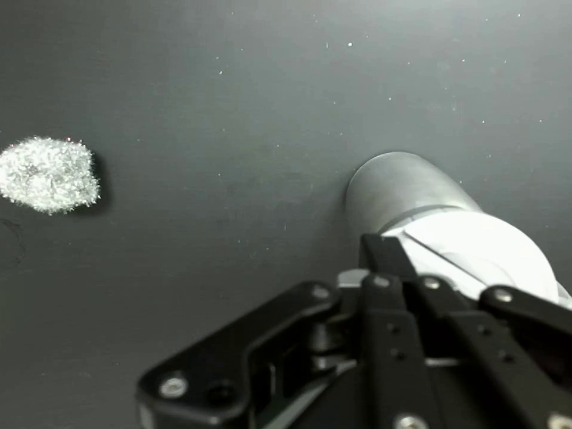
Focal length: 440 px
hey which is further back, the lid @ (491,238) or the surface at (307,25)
The surface at (307,25).
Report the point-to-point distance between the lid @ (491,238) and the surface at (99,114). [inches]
15.1 inches.
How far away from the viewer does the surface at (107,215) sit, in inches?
18.1 inches.
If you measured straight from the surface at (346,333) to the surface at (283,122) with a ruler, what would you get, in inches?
12.4 inches.
